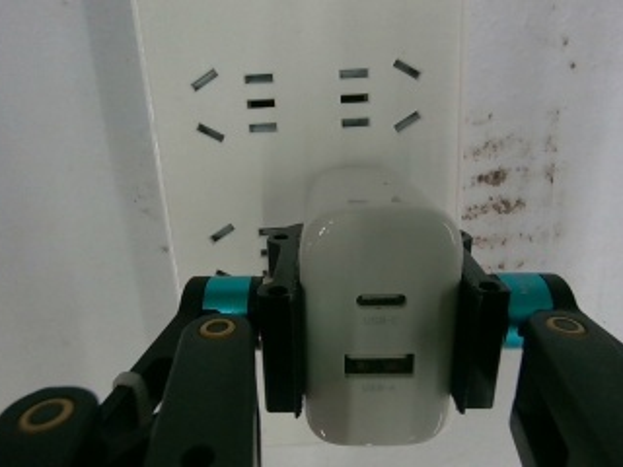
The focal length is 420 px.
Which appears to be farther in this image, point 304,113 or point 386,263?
point 304,113

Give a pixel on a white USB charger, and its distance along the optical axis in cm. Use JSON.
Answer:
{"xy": [376, 292], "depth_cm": 8.1}

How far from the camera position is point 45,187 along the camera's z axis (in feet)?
0.484

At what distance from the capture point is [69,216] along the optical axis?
0.150 meters

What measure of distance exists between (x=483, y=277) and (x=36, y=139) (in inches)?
5.75

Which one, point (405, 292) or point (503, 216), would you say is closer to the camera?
point (405, 292)

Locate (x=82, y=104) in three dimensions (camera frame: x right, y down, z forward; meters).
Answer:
(-0.075, -0.043, 0.141)

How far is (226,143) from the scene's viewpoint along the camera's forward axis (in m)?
0.117

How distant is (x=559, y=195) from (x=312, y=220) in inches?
4.52

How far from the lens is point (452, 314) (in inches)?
3.28

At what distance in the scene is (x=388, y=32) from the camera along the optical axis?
4.33 inches

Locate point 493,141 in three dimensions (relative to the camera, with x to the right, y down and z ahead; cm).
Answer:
(6.3, -3.2, 14.6)

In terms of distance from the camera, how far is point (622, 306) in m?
0.164

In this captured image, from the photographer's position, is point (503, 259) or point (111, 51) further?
point (503, 259)

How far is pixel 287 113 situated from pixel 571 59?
0.100 m

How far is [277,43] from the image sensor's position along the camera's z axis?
11.1cm

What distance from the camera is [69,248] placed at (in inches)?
6.04
